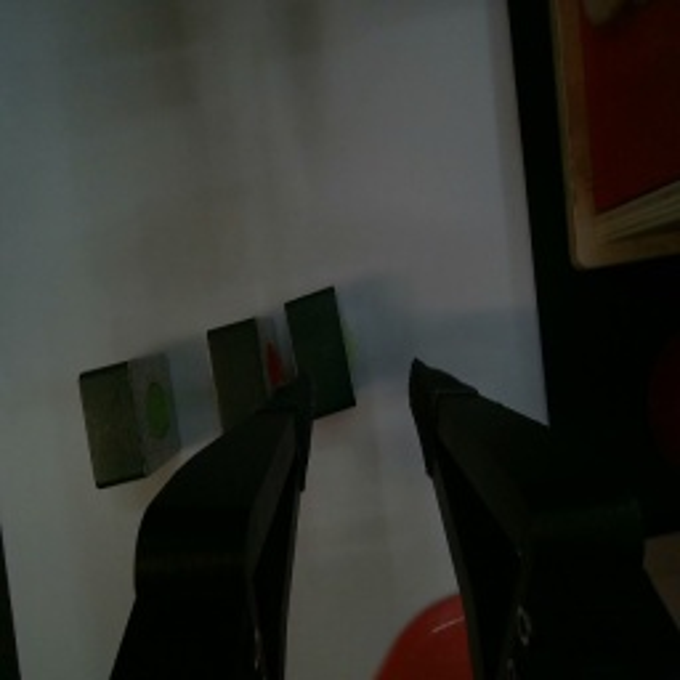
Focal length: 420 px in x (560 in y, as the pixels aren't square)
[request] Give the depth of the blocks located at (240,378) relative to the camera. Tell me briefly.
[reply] That's 16.4 cm.
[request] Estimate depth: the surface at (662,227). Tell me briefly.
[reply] Roughly 15.8 cm from the viewpoint.
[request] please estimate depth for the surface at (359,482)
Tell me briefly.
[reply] Approximately 19.8 cm.
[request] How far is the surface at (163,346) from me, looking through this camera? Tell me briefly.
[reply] 19.9 cm, roughly.
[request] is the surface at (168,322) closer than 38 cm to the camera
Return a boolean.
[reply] true
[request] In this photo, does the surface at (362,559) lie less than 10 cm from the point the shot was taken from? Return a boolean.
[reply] false
